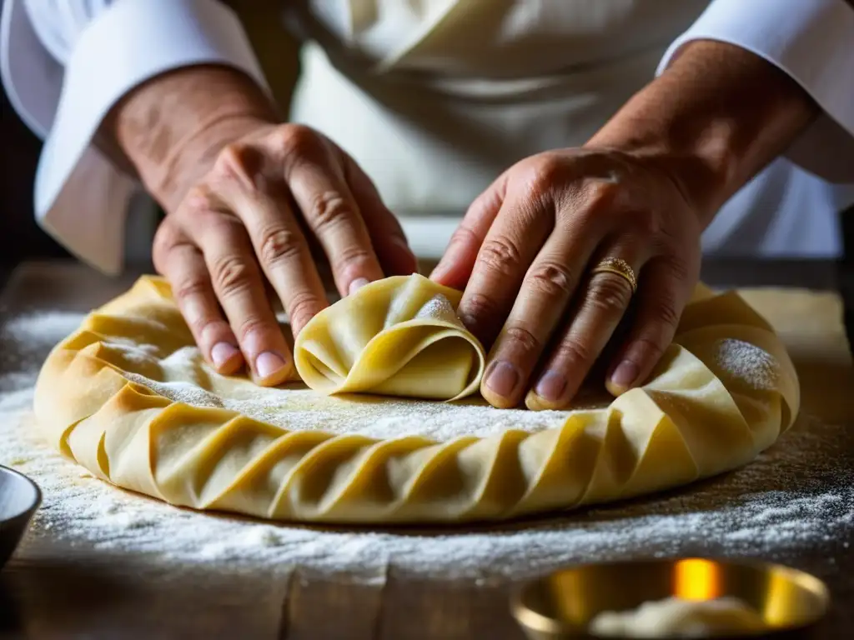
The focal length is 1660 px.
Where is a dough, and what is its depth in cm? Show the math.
Location: (399, 439)
Edges: (35, 409), (793, 419)
Size in pixels = sqrt((793 - 35)^2 + (419 - 409)^2) = 758 px
Physical size ≈ 32.5 cm
Depth = focal length * physical size / size in pixels = 1660 * 32.5 / 758 = 71.2 cm
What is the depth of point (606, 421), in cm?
69.5
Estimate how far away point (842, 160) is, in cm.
97.4
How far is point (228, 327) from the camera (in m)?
0.809
